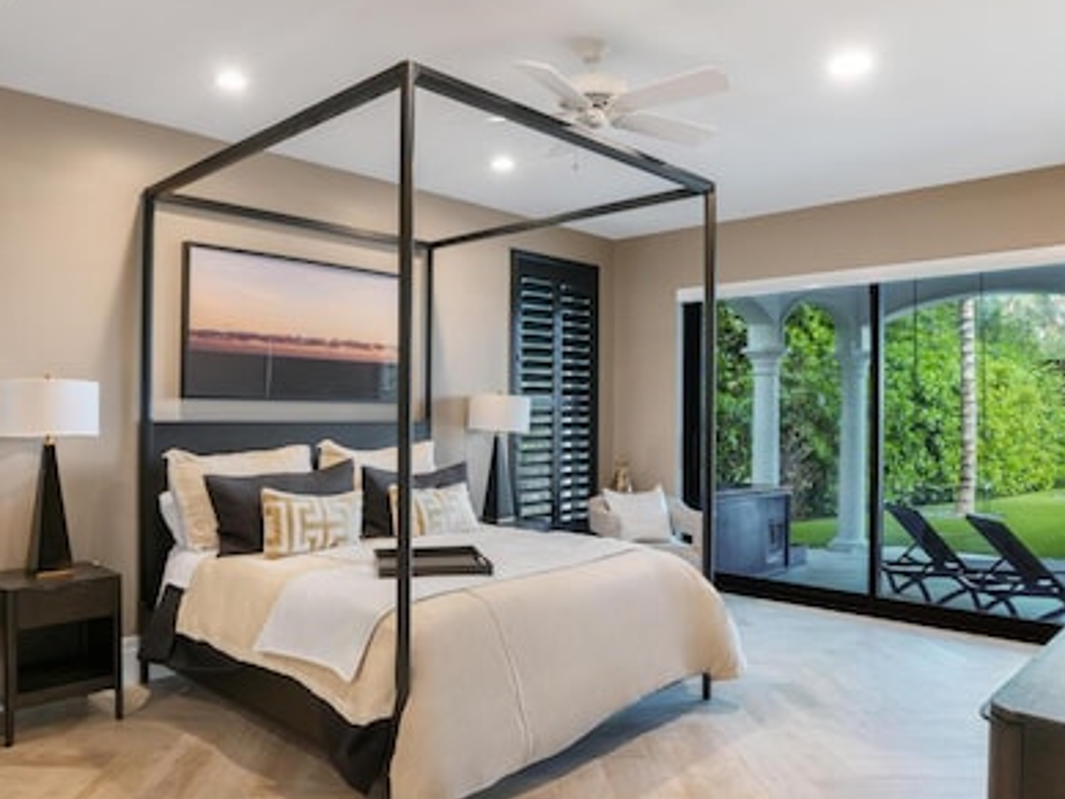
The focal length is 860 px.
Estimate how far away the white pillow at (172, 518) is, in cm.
405.1
